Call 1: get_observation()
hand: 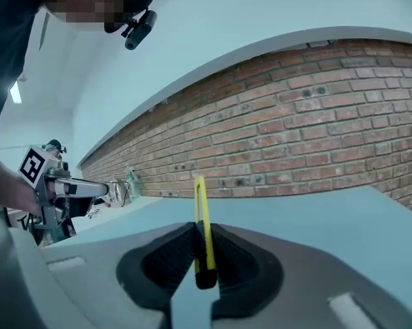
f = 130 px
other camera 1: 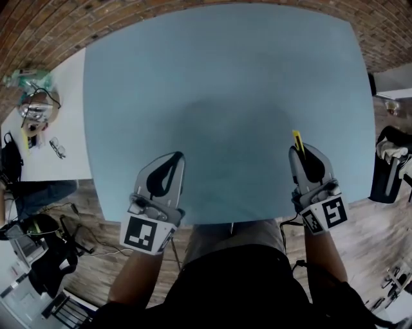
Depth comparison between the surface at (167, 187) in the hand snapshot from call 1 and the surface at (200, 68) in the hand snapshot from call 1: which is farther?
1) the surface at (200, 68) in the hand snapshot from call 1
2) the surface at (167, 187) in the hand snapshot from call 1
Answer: 2)
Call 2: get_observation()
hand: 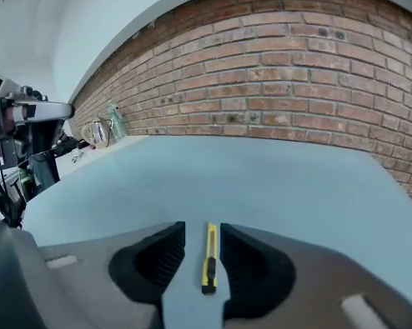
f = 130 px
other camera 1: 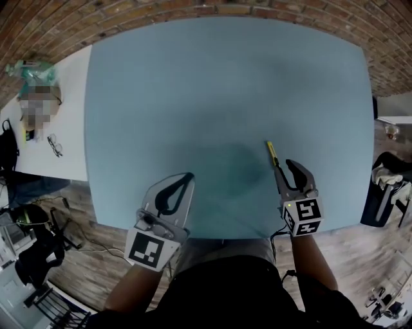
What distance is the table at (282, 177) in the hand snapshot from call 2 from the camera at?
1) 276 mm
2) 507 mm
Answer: 1)
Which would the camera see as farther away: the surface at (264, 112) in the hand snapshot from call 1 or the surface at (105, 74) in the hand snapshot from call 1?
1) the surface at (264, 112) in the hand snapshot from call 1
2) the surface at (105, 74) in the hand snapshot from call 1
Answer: 2)
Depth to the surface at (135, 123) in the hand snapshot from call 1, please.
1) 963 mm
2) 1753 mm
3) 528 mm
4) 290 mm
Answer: 1)
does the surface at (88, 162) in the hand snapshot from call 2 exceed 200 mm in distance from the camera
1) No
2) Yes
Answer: 2)
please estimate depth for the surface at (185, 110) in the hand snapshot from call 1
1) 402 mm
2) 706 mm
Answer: 2)
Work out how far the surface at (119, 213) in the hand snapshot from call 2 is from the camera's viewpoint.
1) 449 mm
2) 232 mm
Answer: 2)
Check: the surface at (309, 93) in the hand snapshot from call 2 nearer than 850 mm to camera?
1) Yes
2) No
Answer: 1)
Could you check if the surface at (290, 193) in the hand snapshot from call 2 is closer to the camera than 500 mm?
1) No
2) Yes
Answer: 2)
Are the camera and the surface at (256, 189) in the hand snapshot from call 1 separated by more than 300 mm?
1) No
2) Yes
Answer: 2)
